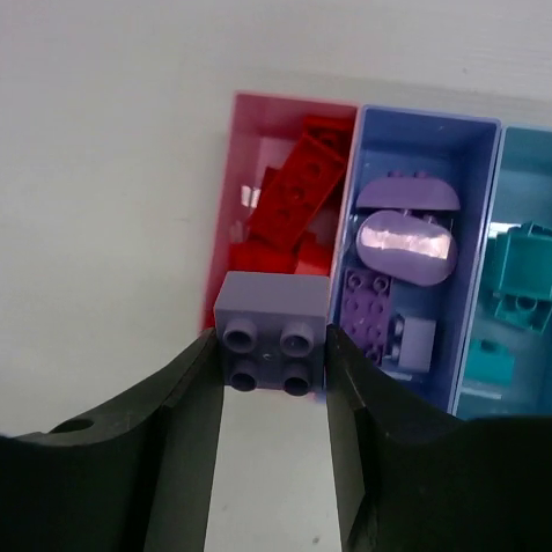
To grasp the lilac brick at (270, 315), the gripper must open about 32 mm.
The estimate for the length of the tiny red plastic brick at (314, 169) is 66 mm.
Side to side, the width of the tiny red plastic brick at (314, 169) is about 32 mm.
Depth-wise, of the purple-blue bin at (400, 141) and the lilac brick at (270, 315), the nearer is the lilac brick.
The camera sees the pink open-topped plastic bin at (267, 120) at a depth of 297 mm.
